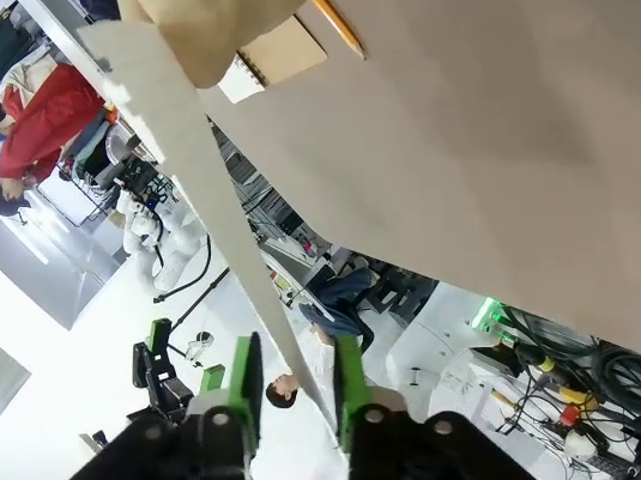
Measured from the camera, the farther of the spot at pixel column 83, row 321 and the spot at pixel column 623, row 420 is the spot at pixel column 83, row 321.
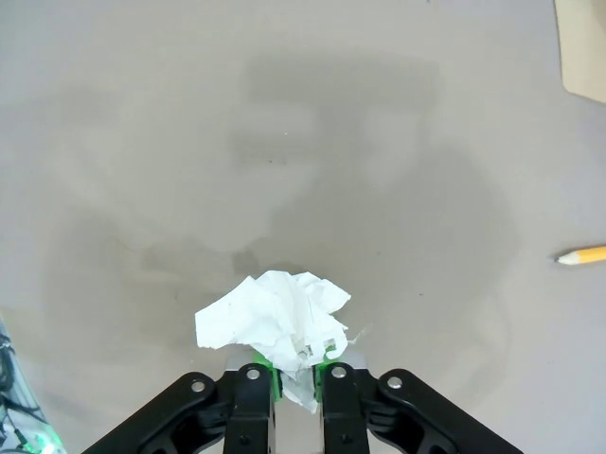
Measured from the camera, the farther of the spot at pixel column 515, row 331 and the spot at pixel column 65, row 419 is the spot at pixel column 65, row 419.
